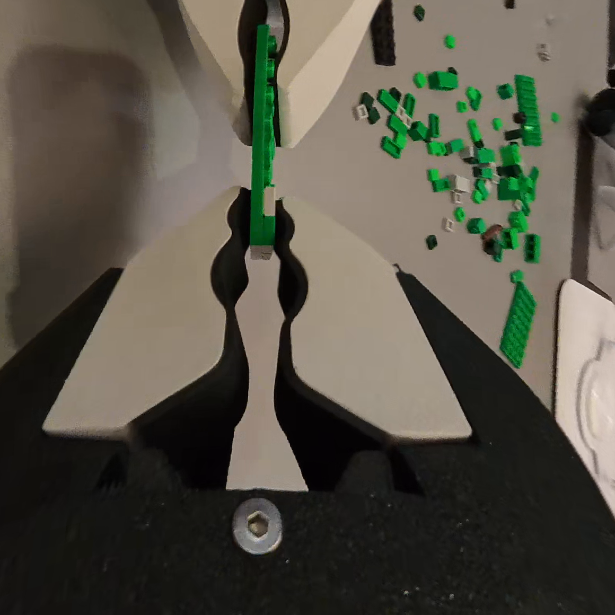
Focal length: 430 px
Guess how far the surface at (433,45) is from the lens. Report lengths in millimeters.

289

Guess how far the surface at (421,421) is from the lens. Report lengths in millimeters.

71

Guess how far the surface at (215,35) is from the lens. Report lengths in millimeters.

112

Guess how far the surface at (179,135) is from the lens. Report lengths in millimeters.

167

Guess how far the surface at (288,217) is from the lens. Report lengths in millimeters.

111

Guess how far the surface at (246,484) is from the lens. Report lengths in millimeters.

207

